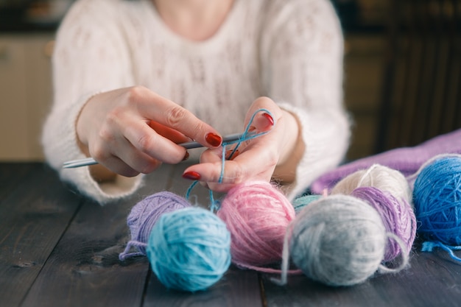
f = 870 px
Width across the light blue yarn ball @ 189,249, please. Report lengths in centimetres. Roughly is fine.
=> Best guess: 7 cm.
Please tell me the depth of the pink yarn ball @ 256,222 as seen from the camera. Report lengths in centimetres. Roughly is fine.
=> Looks like 77 cm.
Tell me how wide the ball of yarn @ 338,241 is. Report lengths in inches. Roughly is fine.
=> Looks like 3 in.
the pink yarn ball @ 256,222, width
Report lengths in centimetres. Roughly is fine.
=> Roughly 8 cm.
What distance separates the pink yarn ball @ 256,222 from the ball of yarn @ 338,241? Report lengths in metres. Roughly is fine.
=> Roughly 0.08 m.
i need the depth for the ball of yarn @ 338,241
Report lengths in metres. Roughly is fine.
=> 0.72 m, roughly.
